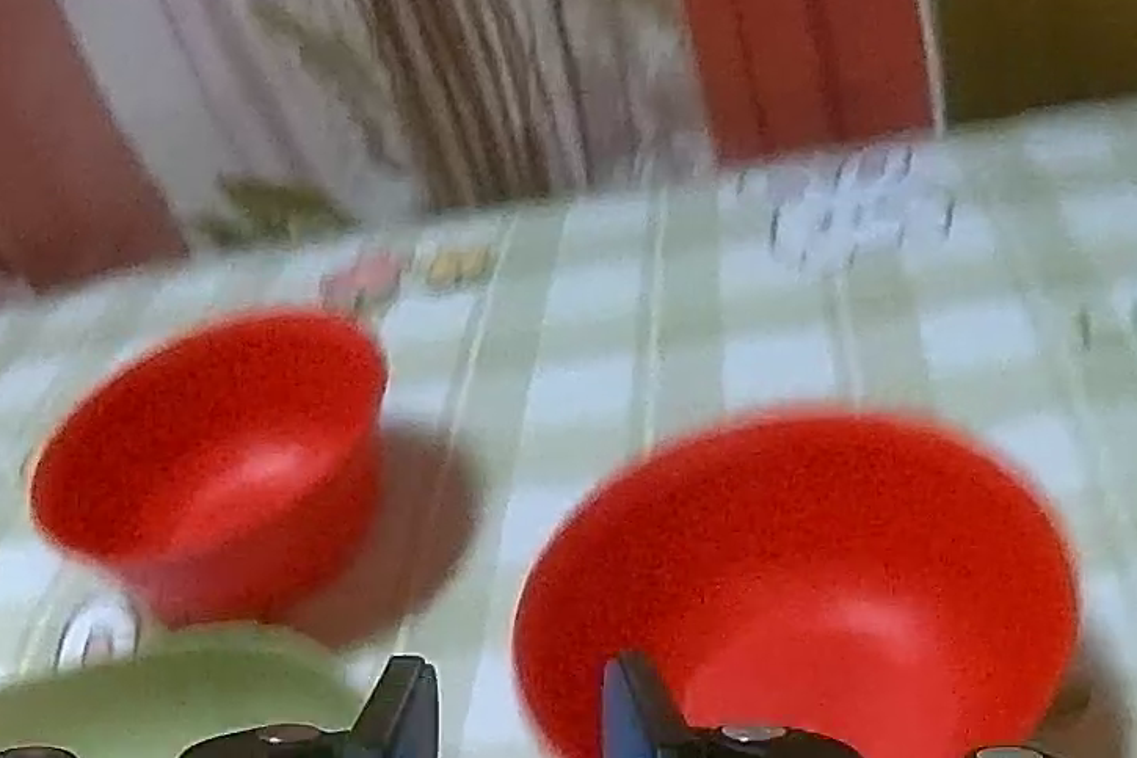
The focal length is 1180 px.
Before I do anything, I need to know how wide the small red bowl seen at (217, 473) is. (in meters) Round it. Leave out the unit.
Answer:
0.11
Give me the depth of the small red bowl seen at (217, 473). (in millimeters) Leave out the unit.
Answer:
395
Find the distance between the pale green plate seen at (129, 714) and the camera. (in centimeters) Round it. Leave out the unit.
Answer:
27
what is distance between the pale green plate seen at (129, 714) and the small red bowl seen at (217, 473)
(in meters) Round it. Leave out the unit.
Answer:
0.14
